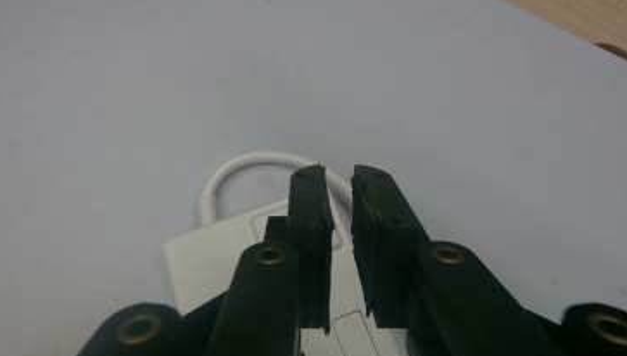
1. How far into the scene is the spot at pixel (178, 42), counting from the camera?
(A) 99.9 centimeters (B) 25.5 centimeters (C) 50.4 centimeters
B
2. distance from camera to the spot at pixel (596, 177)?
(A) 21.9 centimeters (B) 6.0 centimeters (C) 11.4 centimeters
A
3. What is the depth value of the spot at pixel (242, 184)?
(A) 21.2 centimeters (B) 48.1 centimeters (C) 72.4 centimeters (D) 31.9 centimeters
A
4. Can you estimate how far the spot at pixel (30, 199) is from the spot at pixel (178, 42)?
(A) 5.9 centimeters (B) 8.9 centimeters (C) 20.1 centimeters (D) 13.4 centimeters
D
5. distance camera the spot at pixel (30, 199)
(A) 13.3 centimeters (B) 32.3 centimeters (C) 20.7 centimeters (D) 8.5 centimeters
C
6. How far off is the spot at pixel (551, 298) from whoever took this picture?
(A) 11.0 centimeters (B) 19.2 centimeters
B
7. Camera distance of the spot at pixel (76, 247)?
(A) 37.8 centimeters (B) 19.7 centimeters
B
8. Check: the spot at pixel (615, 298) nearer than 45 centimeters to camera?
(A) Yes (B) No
A
